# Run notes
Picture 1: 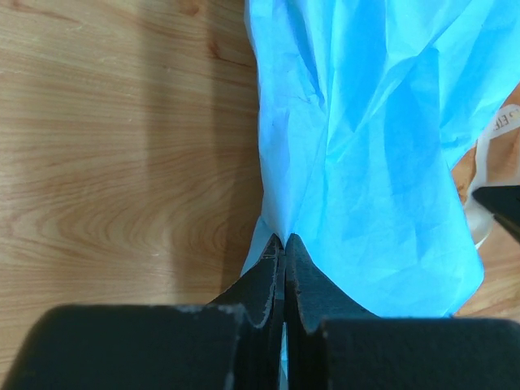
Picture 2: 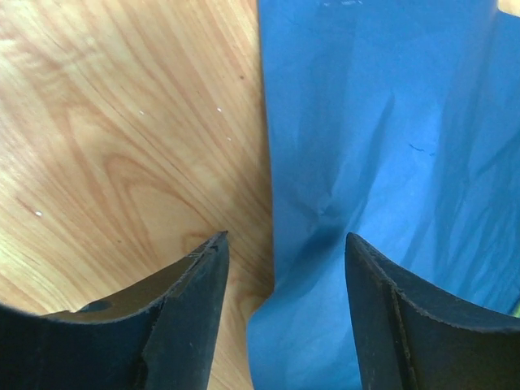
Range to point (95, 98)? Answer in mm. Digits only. 123
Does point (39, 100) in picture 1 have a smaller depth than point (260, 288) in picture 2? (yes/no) yes
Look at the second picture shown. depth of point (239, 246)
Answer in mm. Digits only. 158
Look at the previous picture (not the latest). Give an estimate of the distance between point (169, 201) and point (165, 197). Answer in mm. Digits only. 3
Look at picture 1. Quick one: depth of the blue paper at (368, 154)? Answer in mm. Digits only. 192
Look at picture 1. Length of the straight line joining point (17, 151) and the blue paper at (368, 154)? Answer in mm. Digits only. 161
